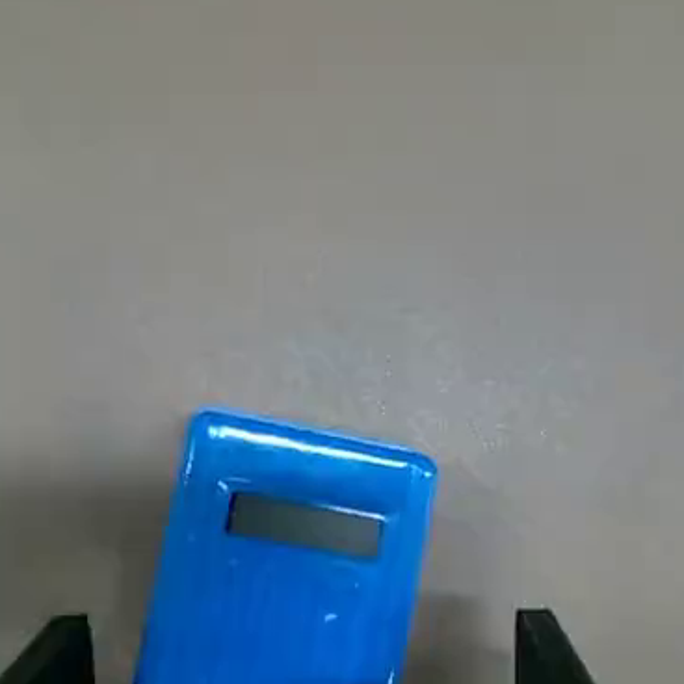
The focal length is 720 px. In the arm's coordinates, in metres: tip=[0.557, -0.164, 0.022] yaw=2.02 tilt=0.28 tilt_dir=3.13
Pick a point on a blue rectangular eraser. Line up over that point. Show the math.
Blue rectangular eraser: pixel (285, 623)
Going straight down, the gripper lands at: (310, 617)
Gap right in the picture ≈ -0.007 m
Gap up in the picture ≈ 0.002 m
Picture right, in the arm's axes = (cos(yaw), sin(yaw)) = (cos(2.02), sin(2.02)) = (-0.434, 0.901)
Picture up, in the arm's axes = (-sin(yaw), cos(yaw)) = (-0.901, -0.434)
Move = gap right · picture right + gap up · picture up = -0.007 · (-0.434, 0.901) + 0.002 · (-0.901, -0.434) = (0.001, -0.007) m
Target = tip + move = (0.557, -0.164) + (0.001, -0.007) = (0.558, -0.171) m
Length of the move = √(0.001² + (-0.007)²) = 0.007 m
Lined up to begin with (within 0.02 m)? 0.007 < 0.02, so yes
